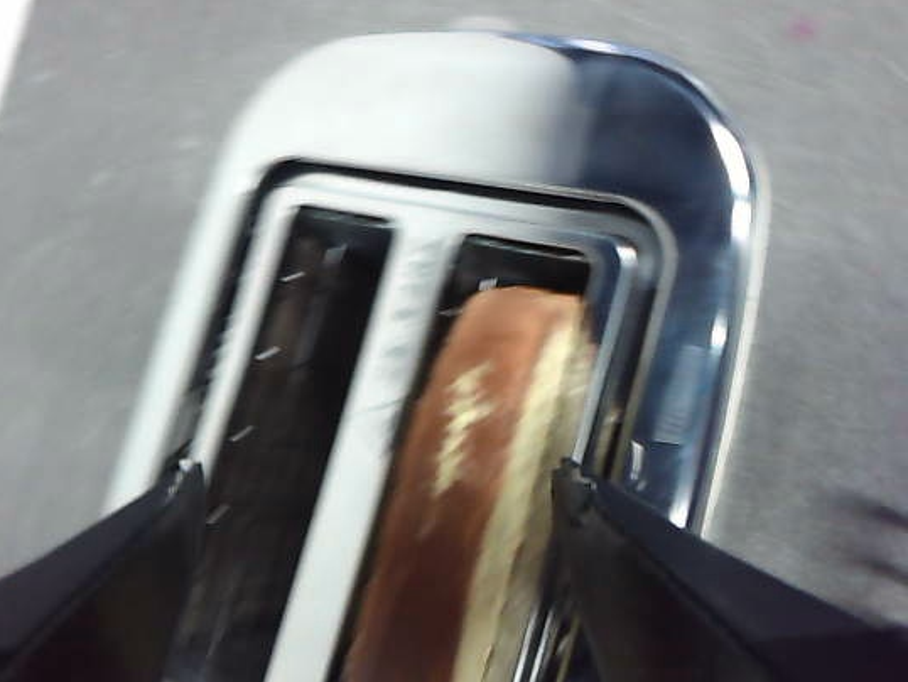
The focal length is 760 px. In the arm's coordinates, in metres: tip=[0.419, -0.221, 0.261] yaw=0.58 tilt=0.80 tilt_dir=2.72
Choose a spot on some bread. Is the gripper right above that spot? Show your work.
Bread: pixel (486, 466)
Where the gripper would land: (448, 497)
Offset right in the image ≈ 0.008 m
Offset up in the image ≈ 0.007 m
Image right, in the arm's axes = (cos(yaw), sin(yaw)) = (cos(0.58), sin(0.58)) = (0.836, 0.548)
Image up, in the arm's axes = (-sin(yaw), cos(yaw)) = (-0.548, 0.836)
Move = offset right × image right + offset up × image up = 0.008 × (0.836, 0.548) + 0.007 × (-0.548, 0.836) = (0.003, 0.010) m
New position = tip + move = (0.419, -0.221) + (0.003, 0.010) = (0.422, -0.211) m
Distance to move = √(0.003² + 0.010²) = 0.010 m
Lined up (within 0.02 m)? 0.010 < 0.02, so yes
